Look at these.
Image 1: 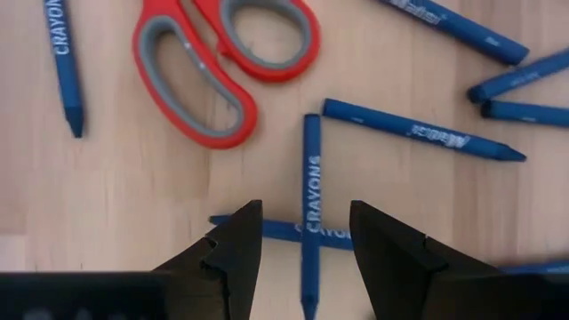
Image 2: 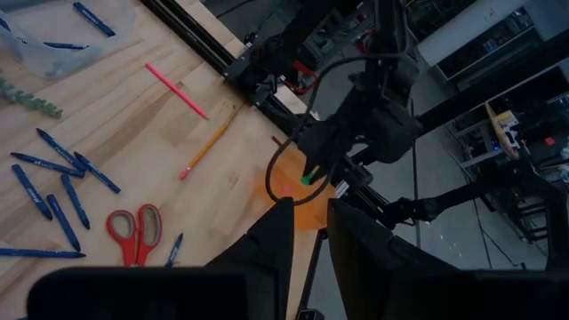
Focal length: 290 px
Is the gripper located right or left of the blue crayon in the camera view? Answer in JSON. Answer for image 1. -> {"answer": "left"}
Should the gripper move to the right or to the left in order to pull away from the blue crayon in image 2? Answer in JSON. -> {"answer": "right"}
